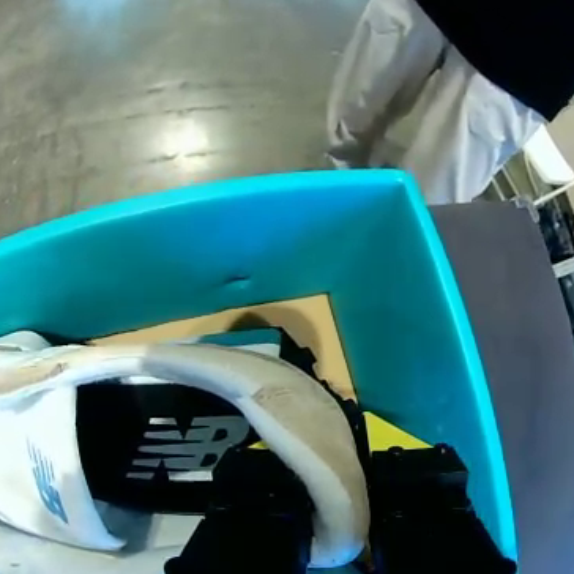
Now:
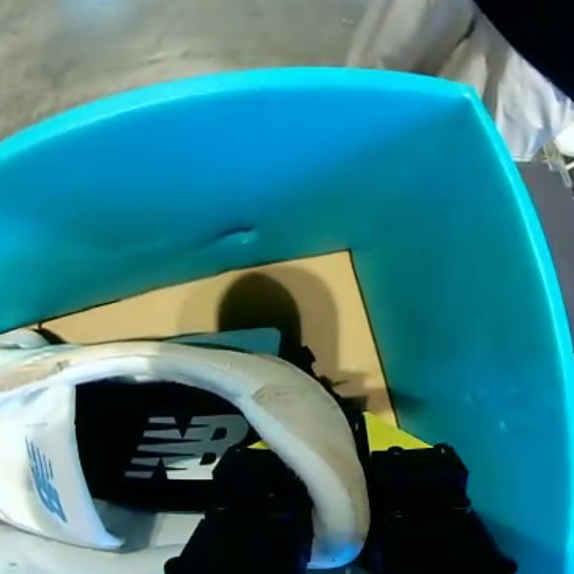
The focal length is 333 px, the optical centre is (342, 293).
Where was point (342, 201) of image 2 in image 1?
[316, 258]
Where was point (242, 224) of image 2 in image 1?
[239, 275]
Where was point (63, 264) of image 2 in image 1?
[99, 302]
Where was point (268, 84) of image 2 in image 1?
[256, 192]
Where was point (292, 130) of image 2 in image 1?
[274, 218]
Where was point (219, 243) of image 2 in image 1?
[221, 289]
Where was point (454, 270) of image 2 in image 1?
[399, 313]
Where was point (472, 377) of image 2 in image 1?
[416, 394]
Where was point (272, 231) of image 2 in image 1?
[262, 280]
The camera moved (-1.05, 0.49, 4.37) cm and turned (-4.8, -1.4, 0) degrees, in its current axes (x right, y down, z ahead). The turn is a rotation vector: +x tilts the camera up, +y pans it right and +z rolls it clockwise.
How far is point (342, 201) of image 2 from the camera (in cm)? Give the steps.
Match in image 1: (316, 258)
Lens distortion: small
With the camera's turn undone = (316, 258) rotated by (4.8, 1.4, 0) degrees = (324, 230)
Parallax in y = 230 − 201 = 29 px
Pixels from centre = 230 − 293 = -63 px
Depth = (focal length × move down − pixels from centre × move ahead) / parallax = (333 × 0.49 − (-63) × 4.37) / 29 = (163.17 − (-275.31)) / 29 = 438.48 / 29 = 15.1 cm
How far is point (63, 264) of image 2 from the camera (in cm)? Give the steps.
Match in image 1: (99, 302)
Lens distortion: too large to triangulate
Depth by eye ≈ 10.1 cm
